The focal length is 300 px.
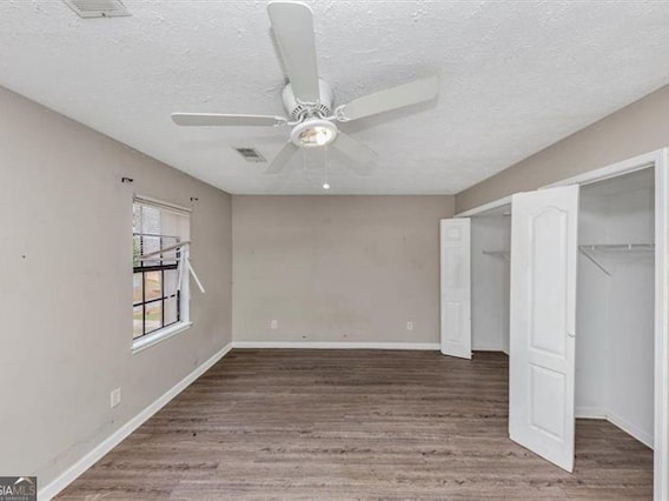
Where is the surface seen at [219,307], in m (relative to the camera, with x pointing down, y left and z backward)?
(0.84, 1.68, -4.43)

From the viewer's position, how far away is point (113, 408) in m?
2.45

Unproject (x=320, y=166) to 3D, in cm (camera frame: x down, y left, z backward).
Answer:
(-89, 14, -316)

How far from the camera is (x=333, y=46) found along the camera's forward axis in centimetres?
127

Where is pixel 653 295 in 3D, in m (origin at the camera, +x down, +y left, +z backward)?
(0.38, -2.66, -2.44)

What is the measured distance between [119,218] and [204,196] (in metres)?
1.49

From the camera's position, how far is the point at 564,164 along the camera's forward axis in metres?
2.30

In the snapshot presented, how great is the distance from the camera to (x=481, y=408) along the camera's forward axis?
116 inches

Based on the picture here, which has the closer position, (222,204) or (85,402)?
(85,402)

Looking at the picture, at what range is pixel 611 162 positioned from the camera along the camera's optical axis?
75.0 inches

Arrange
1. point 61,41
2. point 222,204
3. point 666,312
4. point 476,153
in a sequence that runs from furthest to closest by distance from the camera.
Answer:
point 222,204 > point 476,153 > point 666,312 > point 61,41

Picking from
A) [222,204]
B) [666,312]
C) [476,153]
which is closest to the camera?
[666,312]

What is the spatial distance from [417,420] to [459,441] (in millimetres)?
409

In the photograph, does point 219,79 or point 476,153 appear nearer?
point 219,79

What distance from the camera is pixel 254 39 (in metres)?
1.23

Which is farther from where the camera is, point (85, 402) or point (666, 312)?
point (85, 402)

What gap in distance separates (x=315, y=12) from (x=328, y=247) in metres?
3.82

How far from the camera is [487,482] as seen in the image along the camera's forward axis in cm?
203

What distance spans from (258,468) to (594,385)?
10.1 ft

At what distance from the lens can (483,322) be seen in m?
4.66

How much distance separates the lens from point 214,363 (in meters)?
4.18

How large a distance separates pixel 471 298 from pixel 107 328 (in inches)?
173

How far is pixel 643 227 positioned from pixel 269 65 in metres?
3.23
